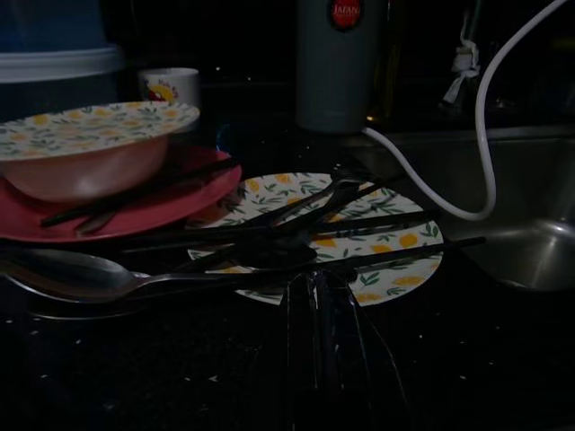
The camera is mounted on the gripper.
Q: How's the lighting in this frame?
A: very dark, underexposed
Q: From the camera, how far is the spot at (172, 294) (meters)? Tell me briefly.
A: Roughly 0.206 meters.
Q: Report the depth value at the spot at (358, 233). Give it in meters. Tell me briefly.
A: Estimated at 0.286 meters.
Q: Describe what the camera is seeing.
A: A dim kitchen counter beside a metal sink, with patterned and red plates, a bowl, spoons, dark chopstick-like sticks, a mug and a grey bottle or canister.
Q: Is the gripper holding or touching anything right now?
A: nothing clearly in its grip
